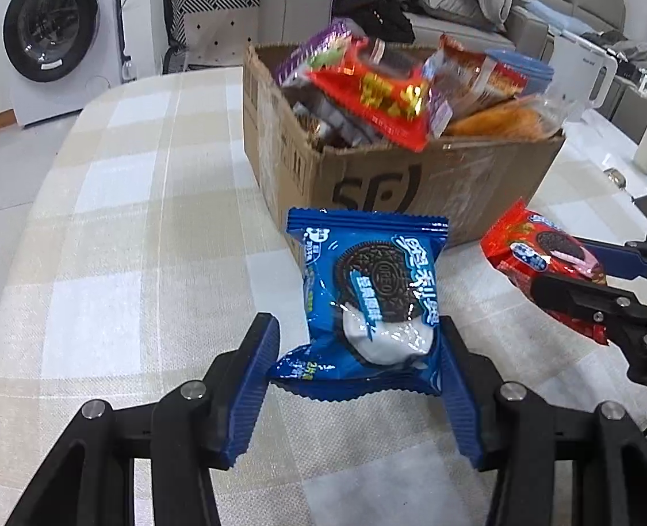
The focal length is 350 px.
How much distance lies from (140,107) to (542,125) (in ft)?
1.70

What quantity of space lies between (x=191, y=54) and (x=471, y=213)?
7.392ft

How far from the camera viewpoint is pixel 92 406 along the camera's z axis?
6.8cm

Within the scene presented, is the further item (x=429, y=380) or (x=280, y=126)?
(x=280, y=126)

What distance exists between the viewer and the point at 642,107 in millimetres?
973

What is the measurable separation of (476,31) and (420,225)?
2242mm

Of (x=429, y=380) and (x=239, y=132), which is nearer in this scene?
(x=429, y=380)

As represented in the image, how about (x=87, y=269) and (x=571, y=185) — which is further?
(x=571, y=185)

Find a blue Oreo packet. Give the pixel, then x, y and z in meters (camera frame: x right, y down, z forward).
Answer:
(372,290), at (0.015, 0.008, 0.109)

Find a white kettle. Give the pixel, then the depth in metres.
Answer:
[588,71], 0.773 metres

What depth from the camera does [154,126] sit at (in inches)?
15.99

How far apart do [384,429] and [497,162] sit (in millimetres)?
204

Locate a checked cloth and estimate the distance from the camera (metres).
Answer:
(134,227), 0.291 metres

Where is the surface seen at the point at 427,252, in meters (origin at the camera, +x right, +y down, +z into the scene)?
(0.035, -0.003, 0.116)

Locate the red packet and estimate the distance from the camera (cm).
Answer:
[536,255], 15.2 cm

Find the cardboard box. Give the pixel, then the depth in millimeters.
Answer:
(398, 180), 211 millimeters

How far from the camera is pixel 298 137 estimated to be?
0.20 metres

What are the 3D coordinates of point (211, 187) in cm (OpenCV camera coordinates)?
(-11.1, -7.3, 33.4)

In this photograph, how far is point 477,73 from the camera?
0.872 feet

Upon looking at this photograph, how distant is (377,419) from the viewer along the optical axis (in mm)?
204

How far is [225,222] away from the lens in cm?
30.4

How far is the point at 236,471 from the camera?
0.573ft
